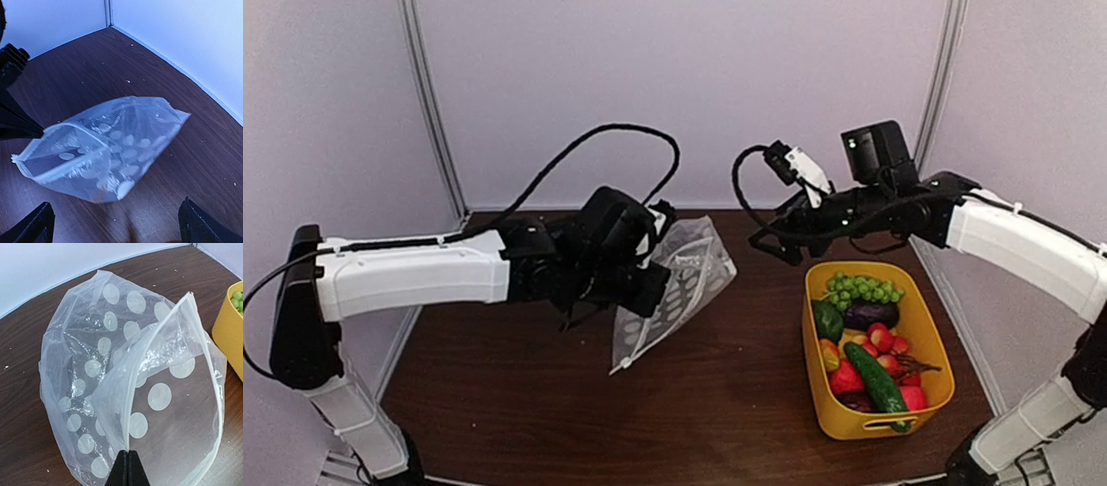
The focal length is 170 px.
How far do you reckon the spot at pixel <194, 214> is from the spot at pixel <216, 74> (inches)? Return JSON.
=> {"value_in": 19.5}
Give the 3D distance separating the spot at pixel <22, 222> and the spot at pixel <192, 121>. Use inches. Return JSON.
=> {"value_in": 17.4}
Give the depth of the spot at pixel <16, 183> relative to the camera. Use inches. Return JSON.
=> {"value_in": 13.3}
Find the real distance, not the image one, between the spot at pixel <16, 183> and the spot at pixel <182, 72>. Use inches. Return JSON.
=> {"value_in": 23.2}
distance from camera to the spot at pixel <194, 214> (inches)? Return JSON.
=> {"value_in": 2.9}
